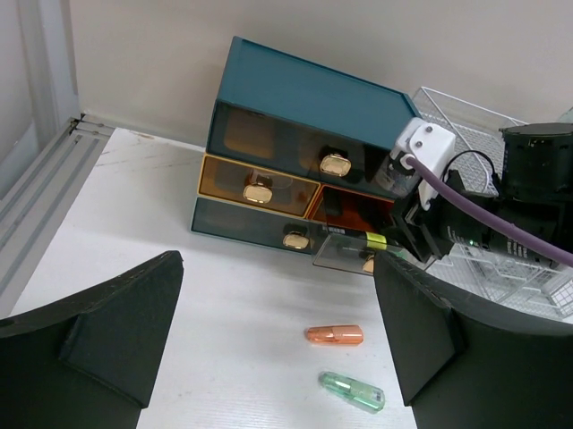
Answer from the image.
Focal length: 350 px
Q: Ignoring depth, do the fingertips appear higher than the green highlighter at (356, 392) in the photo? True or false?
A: true
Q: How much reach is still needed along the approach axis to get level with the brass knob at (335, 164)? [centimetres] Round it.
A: 26
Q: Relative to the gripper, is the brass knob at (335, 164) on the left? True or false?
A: false
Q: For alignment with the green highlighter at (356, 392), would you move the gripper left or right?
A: right
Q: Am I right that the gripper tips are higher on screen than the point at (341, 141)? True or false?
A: false
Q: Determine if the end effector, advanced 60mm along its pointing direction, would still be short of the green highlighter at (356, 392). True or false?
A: false
